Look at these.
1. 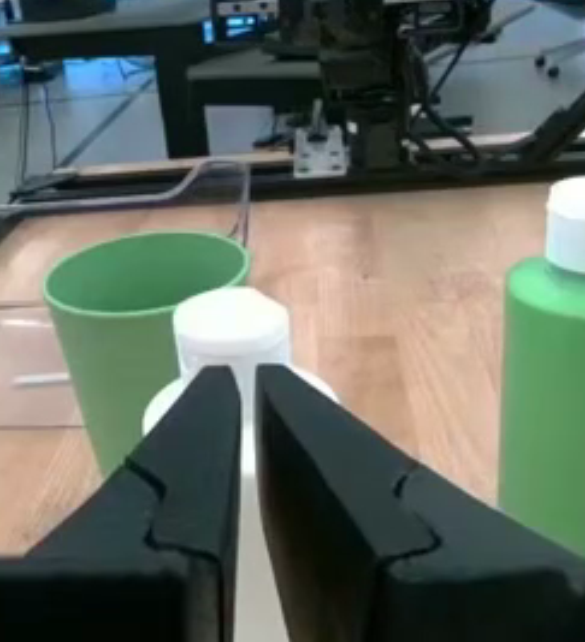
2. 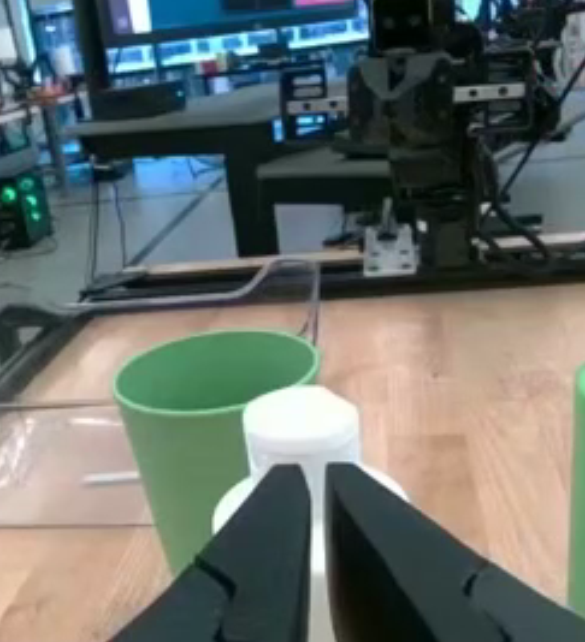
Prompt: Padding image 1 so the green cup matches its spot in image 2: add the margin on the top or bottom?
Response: top

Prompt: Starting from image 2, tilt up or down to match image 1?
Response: down

